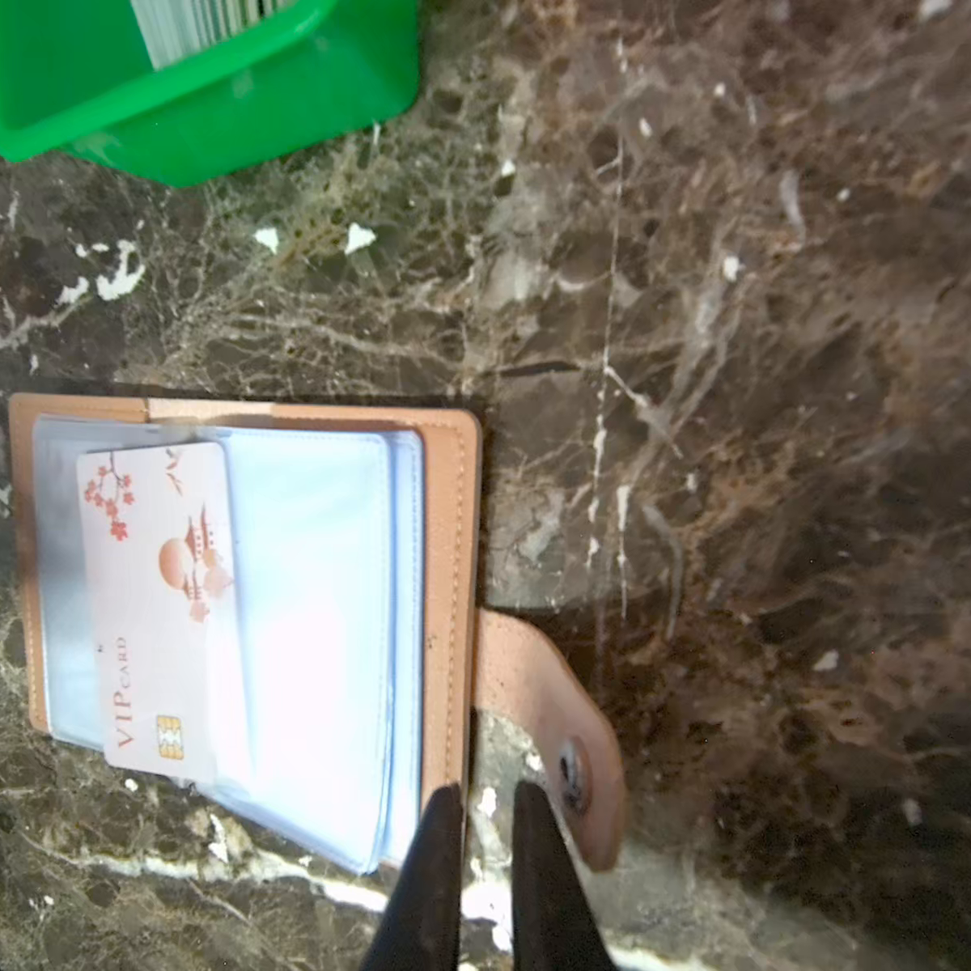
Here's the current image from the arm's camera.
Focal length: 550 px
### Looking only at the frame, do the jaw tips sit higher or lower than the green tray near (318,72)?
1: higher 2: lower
2

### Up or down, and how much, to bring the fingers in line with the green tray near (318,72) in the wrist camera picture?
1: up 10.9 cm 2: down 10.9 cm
1

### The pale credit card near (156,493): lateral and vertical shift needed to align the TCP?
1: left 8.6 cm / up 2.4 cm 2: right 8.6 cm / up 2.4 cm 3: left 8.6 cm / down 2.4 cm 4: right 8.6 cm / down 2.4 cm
1

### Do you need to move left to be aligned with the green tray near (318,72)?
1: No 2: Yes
2

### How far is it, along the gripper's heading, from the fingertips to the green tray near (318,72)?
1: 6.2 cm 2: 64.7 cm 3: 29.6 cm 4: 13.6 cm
1

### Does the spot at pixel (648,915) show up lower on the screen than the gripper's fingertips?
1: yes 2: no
1

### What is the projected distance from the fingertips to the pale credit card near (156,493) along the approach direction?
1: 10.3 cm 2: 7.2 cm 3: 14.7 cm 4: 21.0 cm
2

